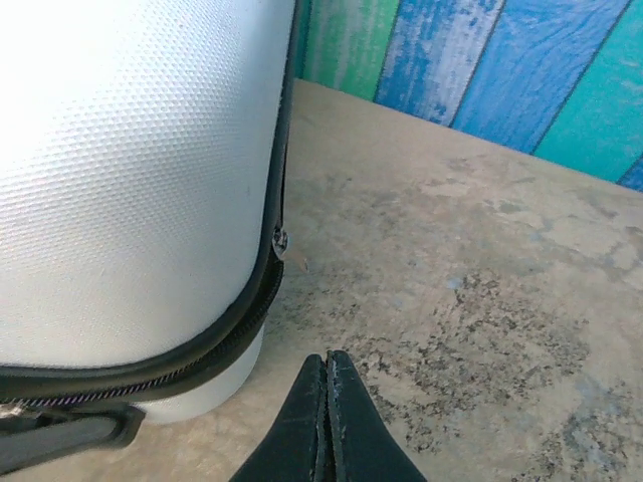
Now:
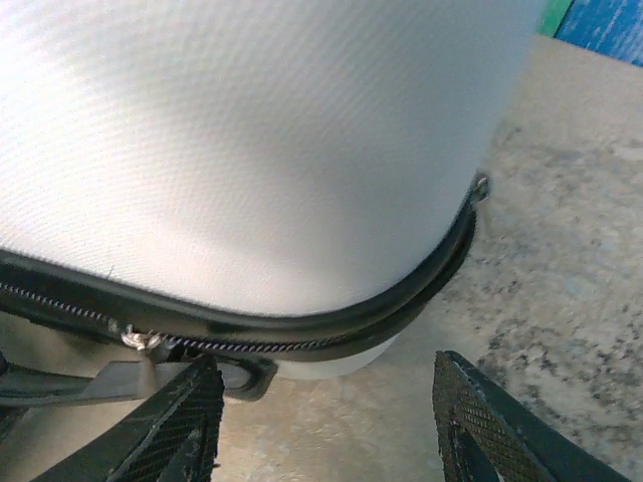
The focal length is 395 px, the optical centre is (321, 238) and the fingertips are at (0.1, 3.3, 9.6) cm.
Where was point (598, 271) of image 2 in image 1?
[415, 285]
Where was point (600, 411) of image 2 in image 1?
[422, 394]
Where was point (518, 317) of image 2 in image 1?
[359, 333]
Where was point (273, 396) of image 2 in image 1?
[153, 445]
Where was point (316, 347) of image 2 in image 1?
[160, 385]
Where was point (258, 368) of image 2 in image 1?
[125, 416]
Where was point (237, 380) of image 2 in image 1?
[103, 430]
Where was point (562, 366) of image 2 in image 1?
[393, 365]
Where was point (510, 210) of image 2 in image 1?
[347, 246]
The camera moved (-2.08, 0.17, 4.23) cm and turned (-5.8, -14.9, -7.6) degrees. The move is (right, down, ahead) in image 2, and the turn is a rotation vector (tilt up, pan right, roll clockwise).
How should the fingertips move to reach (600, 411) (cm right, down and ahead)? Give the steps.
Same point in image 1: (422, 394)
Lens distortion: small
Without the rotation = (422, 394) rotated by (5.8, 14.9, 7.6) degrees = (514, 382)
Shift in x = 514 - 600 = -86 px
Pixels from centre = 514 - 321 = 193 px
Depth = (focal length * move right - pixels from centre * move ahead) / shift = (395 * (-2.08) - 193 * 4.23) / (-86) = (-821.6 - 816.39) / (-86) = -1637.99 / (-86) = 19.0 cm
Right of the camera: about 13.6 cm
Down from the camera: about 8.5 cm
From the fingertips = (right, down, depth) - fingertips = (13.6, 8.5, 19.0) - (0.1, 3.3, 9.6) = (13.5, 5.2, 9.4) cm
Would closing now pinch that exact spot? no
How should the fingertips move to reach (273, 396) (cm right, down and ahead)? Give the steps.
Same point in image 1: (153, 445)
Lens distortion: small, but the parallax is too slight for a reliable depth
Depth by eye: about 18.9 cm
Right of the camera = (x - centre x) * depth / focal length = (273 - 321) * 18.9 / 395 = -2.3 cm
Down from the camera = (y - centre y) * depth / focal length = (396 - 238) * 18.9 / 395 = 7.6 cm
From the fingertips = (right, down, depth) - fingertips = (-2.3, 7.6, 18.9) - (0.1, 3.3, 9.6) = (-2.4, 4.3, 9.3) cm
Would closing now pinch that exact spot? no
